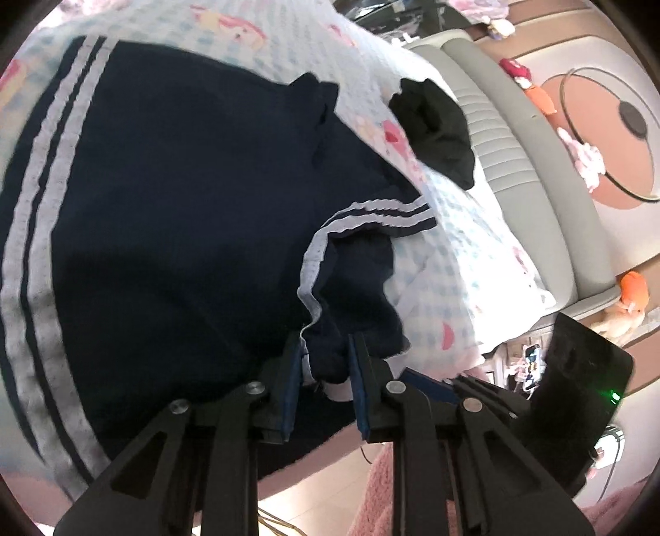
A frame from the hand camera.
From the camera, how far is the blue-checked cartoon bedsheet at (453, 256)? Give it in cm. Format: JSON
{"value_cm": 33.9}
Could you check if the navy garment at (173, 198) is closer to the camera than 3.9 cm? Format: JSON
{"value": false}
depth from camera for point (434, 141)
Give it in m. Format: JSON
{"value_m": 0.438}
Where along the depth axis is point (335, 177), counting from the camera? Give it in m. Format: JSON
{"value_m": 0.182}
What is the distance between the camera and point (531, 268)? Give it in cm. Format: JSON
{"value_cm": 59.0}
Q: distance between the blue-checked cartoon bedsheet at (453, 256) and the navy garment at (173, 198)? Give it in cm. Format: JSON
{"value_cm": 35.6}
